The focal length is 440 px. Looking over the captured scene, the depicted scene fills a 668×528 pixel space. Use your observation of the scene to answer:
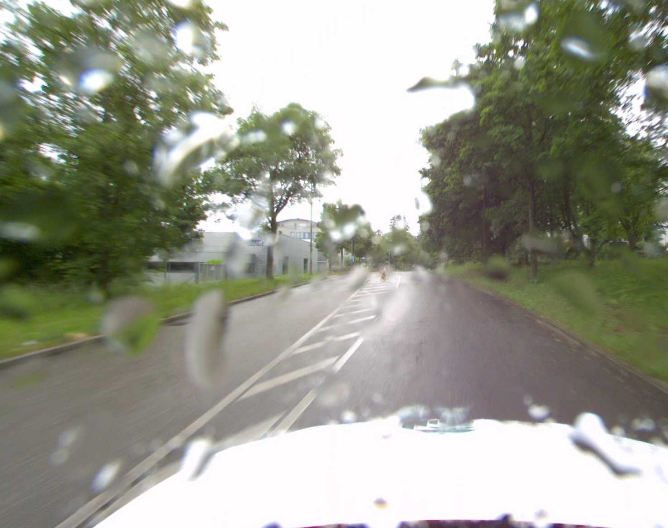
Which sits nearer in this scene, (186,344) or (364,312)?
(186,344)

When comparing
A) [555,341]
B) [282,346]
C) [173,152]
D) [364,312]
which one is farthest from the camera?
[173,152]

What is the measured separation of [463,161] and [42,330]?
1408cm

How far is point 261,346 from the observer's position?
774 cm

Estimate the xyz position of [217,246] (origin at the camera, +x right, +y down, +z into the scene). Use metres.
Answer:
(-13.00, -2.04, 56.72)

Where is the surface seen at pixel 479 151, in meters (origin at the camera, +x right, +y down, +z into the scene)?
(5.17, -3.93, 14.75)

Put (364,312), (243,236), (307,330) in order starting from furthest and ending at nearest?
1. (243,236)
2. (364,312)
3. (307,330)

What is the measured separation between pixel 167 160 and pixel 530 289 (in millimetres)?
12587

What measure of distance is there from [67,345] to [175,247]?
6.99 meters

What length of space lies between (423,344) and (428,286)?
14189 mm

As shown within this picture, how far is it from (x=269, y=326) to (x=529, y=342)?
18.2 feet

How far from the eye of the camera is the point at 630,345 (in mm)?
5521

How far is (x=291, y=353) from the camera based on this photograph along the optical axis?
279 inches

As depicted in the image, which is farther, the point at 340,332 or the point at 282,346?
the point at 340,332

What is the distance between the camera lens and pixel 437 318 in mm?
10310

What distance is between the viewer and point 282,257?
57354mm

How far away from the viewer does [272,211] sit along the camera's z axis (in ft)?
83.1

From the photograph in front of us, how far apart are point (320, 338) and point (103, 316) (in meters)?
5.00

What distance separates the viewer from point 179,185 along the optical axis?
51.7 ft

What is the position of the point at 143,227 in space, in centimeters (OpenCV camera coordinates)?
(-582, -120, 1584)

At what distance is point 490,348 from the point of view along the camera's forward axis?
667cm

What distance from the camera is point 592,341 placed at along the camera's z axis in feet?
21.0
